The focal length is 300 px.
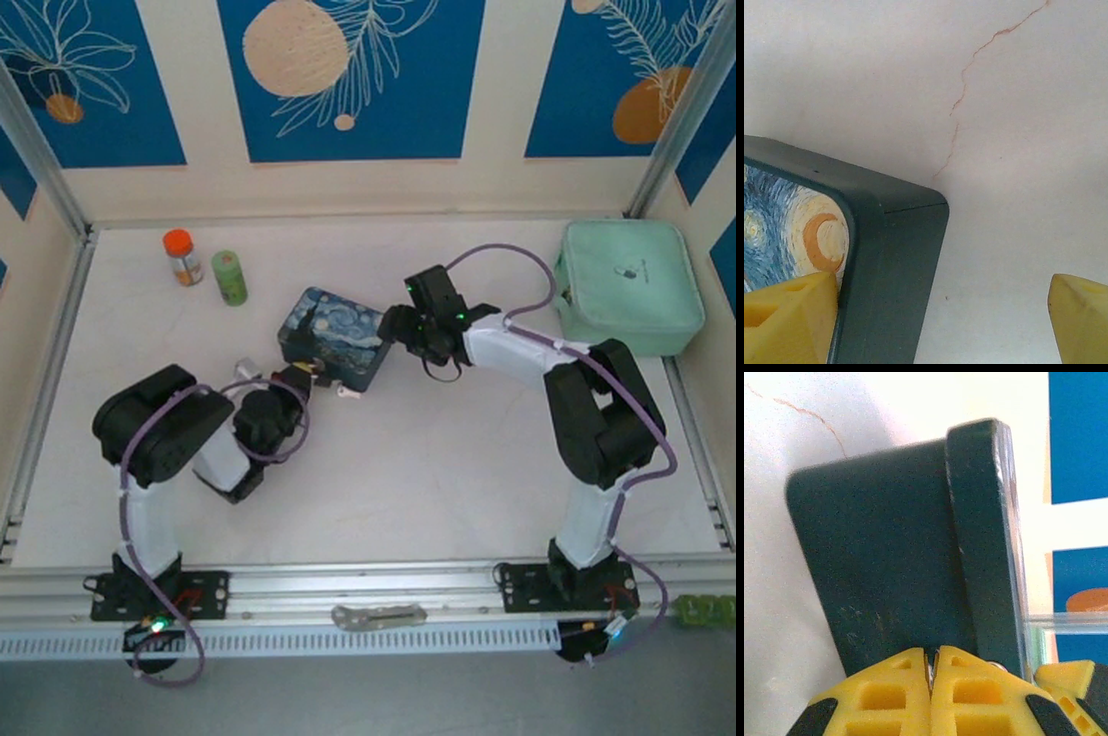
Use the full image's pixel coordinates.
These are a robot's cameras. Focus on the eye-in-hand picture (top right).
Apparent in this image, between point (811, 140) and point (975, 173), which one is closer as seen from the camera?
point (975, 173)

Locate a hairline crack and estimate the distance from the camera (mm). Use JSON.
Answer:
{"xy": [963, 93], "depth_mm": 154}

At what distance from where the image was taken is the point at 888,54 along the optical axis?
178mm

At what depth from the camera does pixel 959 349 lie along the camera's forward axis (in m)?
0.156

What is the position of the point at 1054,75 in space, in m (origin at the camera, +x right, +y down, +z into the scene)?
(0.059, -0.049, 0.133)

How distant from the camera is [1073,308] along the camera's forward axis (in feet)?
0.253

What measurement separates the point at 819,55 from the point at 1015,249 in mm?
178

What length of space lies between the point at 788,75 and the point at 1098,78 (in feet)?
0.666

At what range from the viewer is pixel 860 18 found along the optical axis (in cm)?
18.8

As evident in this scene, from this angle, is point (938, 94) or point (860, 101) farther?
point (860, 101)

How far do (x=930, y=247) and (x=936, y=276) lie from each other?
0.025m

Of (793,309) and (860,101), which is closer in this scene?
(793,309)

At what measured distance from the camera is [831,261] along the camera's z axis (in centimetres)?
9.8

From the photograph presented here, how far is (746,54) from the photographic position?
0.246 metres

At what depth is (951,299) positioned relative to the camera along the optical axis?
15.8cm

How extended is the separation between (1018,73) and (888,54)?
7.9 centimetres

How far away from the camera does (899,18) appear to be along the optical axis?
17.4cm

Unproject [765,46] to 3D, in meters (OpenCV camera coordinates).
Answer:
(-0.123, -0.104, 0.234)
